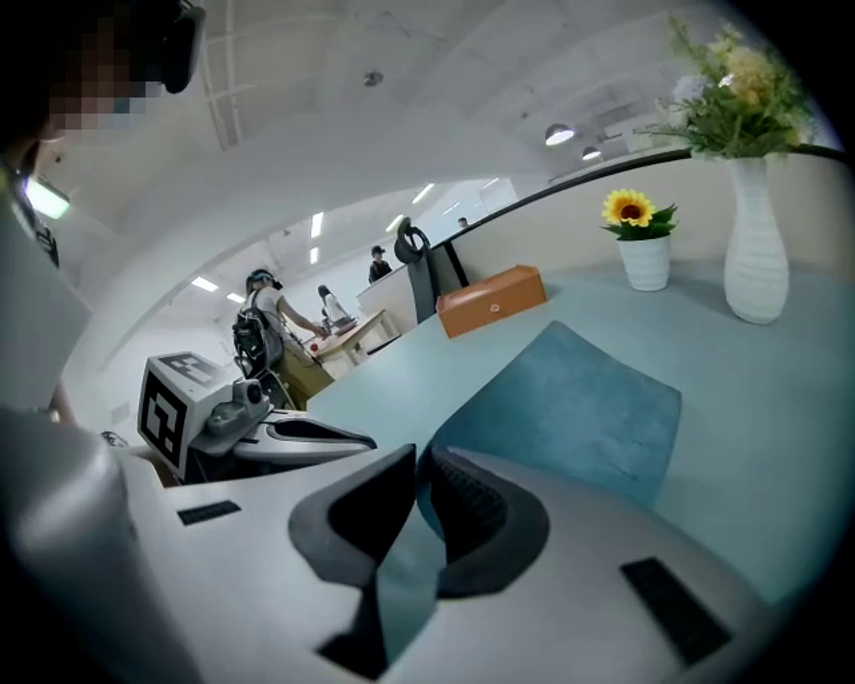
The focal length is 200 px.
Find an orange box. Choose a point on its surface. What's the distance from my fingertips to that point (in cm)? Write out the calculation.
Where the fingertips would meet: at (412, 442), depth ≈ 10.7 cm
Orange box: at (515, 290), depth ≈ 40.6 cm
Forward = object depth - fingertip depth = 40.6 - 10.7 = 29.9 cm
Right of the fingertips ≈ 20.0 cm
Down from the fingertips ≈ -17.5 cm
Distance = √(forward² + right² + down²) = √(29.9² + 20.0² + (-17.5)²) = 40.0 cm
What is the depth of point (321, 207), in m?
1.903
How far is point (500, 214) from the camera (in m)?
0.601
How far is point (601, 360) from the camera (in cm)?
18.6
